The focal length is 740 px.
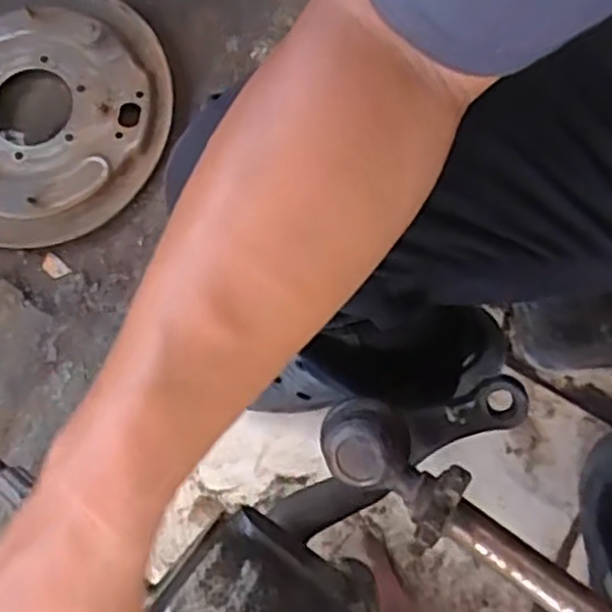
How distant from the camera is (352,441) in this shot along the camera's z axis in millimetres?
412

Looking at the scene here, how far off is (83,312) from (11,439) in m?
0.140

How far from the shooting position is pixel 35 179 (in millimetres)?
739

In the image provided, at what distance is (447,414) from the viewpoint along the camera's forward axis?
1.500ft

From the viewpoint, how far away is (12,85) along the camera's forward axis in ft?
2.470

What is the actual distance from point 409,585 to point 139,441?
0.538 metres

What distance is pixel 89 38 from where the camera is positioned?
74.3 centimetres

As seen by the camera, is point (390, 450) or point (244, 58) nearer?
point (390, 450)

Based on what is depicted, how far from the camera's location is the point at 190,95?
0.762 metres

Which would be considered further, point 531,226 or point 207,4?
point 207,4

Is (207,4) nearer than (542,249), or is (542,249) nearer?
(542,249)

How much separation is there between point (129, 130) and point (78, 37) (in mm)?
121

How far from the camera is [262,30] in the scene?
2.459ft

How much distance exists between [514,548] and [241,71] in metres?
0.534

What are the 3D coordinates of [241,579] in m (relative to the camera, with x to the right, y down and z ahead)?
(-0.035, 0.138, 0.400)

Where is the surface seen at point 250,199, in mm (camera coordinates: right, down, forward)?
(-21, -39, 263)

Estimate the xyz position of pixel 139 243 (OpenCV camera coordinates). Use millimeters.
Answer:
(-173, -65, 744)

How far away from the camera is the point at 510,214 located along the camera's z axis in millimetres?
376

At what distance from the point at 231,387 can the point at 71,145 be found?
0.556 m

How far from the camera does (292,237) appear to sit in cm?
26.6

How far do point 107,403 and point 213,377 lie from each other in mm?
39
